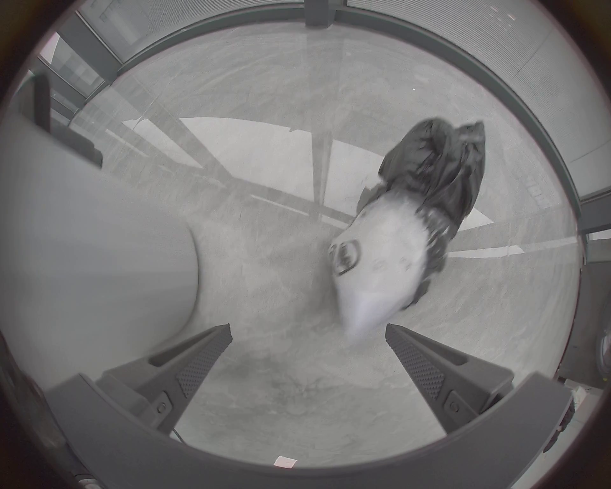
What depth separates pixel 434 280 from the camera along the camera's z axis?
170 mm

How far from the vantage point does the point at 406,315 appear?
0.552 feet

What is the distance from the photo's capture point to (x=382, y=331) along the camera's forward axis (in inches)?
6.61
